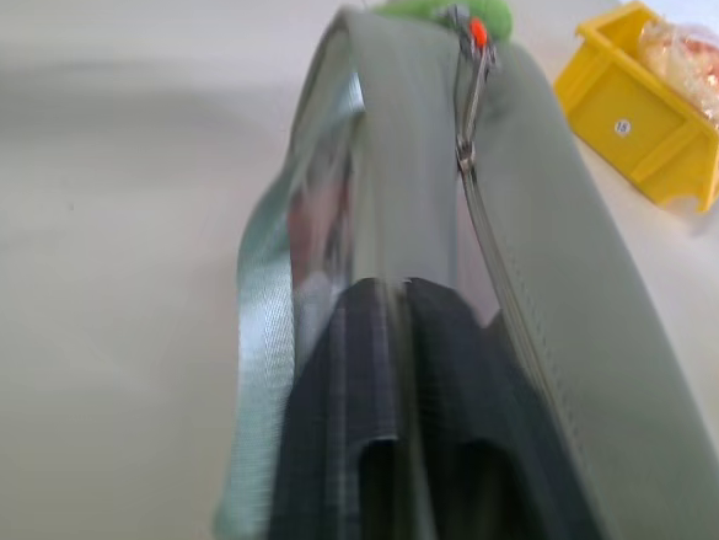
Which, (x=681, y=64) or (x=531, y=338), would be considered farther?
(x=681, y=64)

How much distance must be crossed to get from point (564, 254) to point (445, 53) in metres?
0.065

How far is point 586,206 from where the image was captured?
0.370 feet

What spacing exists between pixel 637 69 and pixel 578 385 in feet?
1.303

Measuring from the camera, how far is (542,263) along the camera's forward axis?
4.37 inches

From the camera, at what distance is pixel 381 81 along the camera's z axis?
0.120 m

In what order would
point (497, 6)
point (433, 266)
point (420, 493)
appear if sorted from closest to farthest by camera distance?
point (420, 493), point (433, 266), point (497, 6)

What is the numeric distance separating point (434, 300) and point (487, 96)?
7.8cm

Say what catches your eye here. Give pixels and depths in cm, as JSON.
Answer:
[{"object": "fabric", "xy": [546, 293], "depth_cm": 10.6}]

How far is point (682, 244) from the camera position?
436 millimetres

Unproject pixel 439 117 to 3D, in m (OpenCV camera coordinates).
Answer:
(0.020, -0.038, 0.123)

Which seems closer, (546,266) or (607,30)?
(546,266)

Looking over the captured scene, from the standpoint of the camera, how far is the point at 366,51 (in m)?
0.124

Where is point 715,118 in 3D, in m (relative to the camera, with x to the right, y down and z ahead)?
(0.282, -0.120, 0.388)

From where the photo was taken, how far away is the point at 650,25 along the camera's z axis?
1.426 ft

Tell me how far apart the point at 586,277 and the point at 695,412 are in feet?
0.106

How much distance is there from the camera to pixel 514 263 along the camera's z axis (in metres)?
0.111

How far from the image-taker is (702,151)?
0.398 m
